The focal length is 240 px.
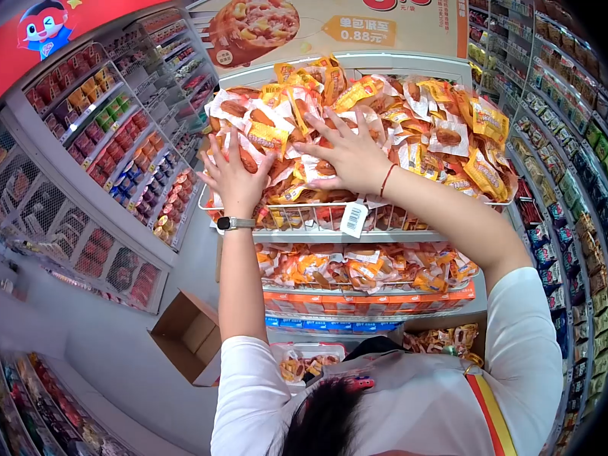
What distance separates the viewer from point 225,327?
0.372 meters

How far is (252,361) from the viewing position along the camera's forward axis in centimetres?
30.8

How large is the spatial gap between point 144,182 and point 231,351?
188.9 centimetres

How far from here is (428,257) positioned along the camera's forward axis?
59.4cm

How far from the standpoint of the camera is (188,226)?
2104mm

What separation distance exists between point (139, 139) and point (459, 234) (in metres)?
2.149

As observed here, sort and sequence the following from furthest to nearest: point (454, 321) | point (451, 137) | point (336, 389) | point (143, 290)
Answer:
point (143, 290)
point (454, 321)
point (451, 137)
point (336, 389)

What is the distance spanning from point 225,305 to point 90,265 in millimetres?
1433

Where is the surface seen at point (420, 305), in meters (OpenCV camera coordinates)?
(0.467, 0.303, 0.809)

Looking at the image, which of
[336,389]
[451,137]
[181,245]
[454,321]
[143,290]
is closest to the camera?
[336,389]

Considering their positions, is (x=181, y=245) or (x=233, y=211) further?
(x=181, y=245)

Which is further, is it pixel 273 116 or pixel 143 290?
pixel 143 290

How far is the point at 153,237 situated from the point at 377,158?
1.955 metres

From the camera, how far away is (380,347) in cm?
58.5

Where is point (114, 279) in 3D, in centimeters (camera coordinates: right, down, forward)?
(-137.8, 38.3, 126.7)

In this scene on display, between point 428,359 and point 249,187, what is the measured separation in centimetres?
40.1

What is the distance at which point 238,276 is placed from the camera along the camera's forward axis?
0.380 meters

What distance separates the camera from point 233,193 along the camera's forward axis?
395mm

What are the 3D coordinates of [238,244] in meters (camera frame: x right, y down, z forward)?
(-0.110, 0.029, 0.384)

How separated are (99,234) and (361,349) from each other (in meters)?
1.691

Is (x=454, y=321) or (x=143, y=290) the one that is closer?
(x=454, y=321)

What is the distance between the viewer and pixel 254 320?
381mm

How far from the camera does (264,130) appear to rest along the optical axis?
389 mm
